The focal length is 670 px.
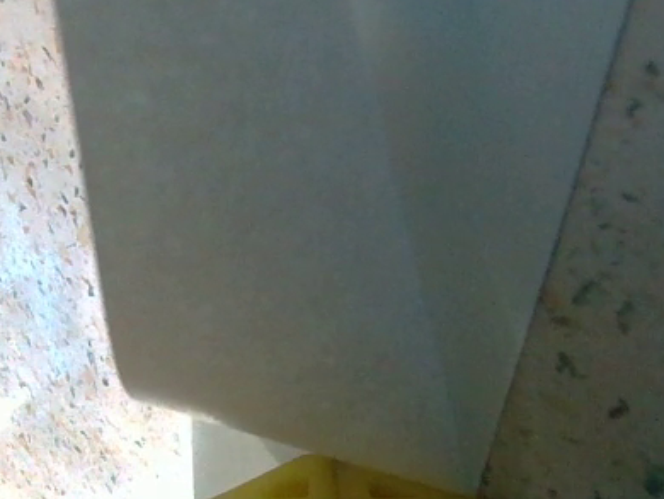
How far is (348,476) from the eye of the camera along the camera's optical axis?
0.083 meters

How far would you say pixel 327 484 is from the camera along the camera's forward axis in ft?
0.264

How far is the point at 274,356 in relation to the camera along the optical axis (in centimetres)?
9.3

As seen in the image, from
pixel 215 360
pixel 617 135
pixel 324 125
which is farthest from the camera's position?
pixel 215 360

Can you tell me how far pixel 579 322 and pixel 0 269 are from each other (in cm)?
14.4

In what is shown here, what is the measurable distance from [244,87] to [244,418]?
0.051m

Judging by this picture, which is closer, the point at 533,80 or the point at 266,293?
the point at 533,80

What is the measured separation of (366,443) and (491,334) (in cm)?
2.6

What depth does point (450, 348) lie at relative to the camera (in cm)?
7.3

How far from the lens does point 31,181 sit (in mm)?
134

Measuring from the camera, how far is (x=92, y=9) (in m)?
0.099

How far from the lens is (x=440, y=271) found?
0.071 m

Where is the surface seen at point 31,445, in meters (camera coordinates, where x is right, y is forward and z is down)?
(-0.084, 0.187, 0.055)

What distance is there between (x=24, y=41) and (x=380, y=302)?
85mm

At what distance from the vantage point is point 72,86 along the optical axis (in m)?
0.109

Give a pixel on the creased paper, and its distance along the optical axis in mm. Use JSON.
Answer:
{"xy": [302, 205], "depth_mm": 81}

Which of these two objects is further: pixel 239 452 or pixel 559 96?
pixel 239 452

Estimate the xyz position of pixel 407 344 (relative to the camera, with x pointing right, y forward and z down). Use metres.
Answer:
(0.009, 0.077, 0.011)
